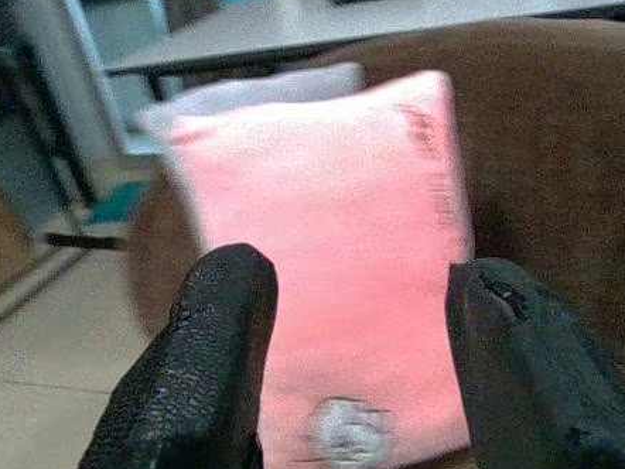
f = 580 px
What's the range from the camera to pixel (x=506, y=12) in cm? Somewhere near 86.3 centimetres.
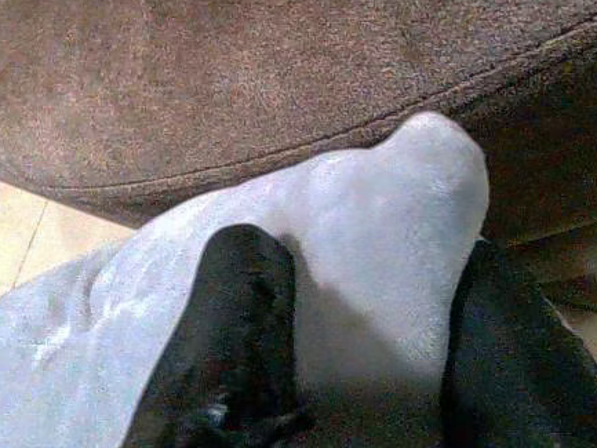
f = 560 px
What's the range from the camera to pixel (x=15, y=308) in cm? Somewhere near 19.5 centimetres.
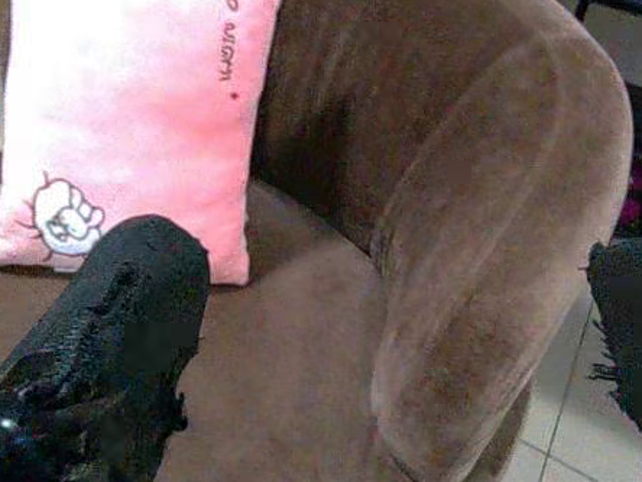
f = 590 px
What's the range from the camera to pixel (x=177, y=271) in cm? Somewhere near 8.8 centimetres.
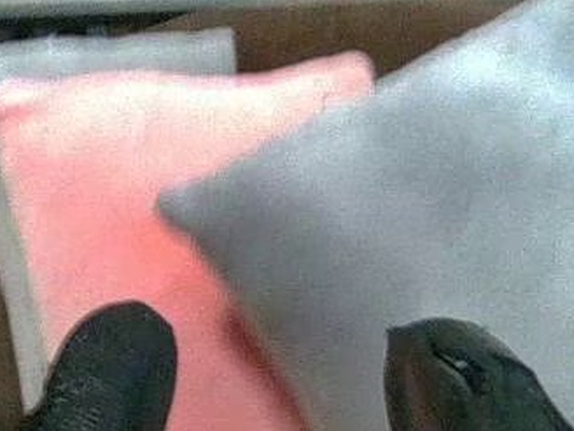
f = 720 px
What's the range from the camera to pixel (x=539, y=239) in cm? Somewhere near 35.4 centimetres.
